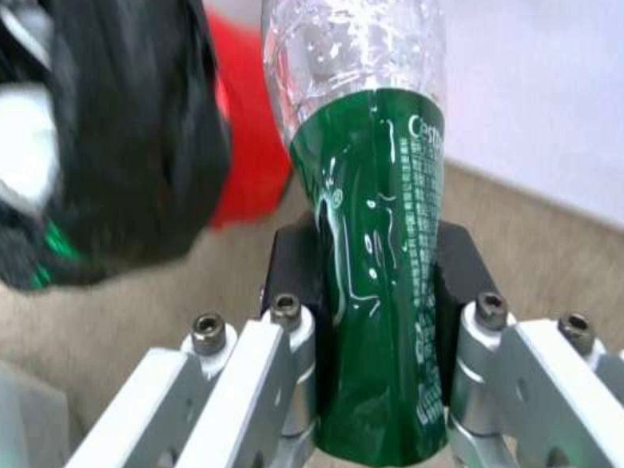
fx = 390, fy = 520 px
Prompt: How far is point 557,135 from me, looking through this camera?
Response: Roughly 389 mm from the viewpoint.

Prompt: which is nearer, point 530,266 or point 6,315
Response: It's point 530,266.

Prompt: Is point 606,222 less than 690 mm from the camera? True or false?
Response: true

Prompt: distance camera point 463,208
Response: Roughly 536 mm from the viewpoint.

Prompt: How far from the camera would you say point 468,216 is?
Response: Roughly 532 mm from the viewpoint.

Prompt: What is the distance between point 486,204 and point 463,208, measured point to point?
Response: Best guess: 34 mm.

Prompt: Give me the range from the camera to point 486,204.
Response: Its depth is about 511 mm.

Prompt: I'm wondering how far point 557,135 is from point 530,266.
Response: About 143 mm.

